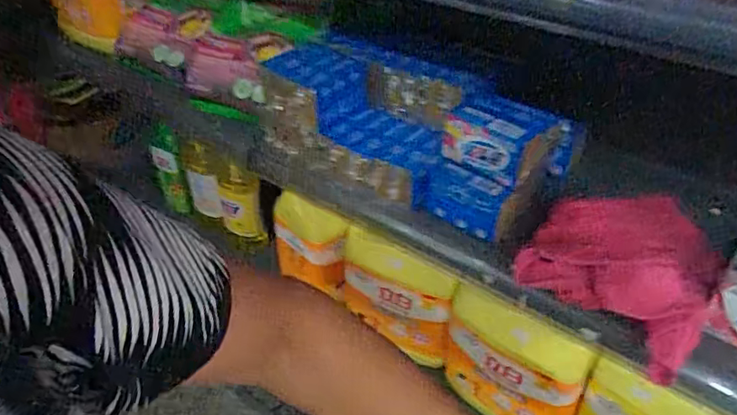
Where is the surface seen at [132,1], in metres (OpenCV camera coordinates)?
(-0.467, -0.408, 1.103)

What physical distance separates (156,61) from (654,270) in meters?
0.897

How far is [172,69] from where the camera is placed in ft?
3.308

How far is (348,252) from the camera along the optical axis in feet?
2.868

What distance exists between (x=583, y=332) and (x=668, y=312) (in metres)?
0.093

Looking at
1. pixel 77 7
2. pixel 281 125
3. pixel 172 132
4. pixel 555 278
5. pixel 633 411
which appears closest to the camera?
pixel 555 278

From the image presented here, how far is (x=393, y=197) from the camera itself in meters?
0.750

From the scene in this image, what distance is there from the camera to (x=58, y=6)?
111.7cm

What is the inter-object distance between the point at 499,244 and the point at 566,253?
0.355 ft

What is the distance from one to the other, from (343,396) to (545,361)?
455mm

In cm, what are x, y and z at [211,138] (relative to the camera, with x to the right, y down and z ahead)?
(-26.5, -11.7, 94.0)

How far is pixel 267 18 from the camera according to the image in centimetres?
99.5

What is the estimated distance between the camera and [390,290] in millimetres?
859

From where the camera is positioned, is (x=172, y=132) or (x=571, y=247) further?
(x=172, y=132)

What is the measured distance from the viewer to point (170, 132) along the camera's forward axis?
3.186 feet

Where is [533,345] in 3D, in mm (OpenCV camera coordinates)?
(219, 183, 732)

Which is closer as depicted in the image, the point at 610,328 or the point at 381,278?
the point at 610,328

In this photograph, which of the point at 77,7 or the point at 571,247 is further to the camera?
the point at 77,7

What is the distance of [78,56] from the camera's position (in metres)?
1.079

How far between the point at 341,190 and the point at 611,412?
45.1 centimetres

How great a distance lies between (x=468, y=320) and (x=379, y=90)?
362mm

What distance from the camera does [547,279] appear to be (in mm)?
578

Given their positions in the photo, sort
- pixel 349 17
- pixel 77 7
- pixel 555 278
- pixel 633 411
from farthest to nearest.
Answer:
pixel 77 7
pixel 349 17
pixel 633 411
pixel 555 278
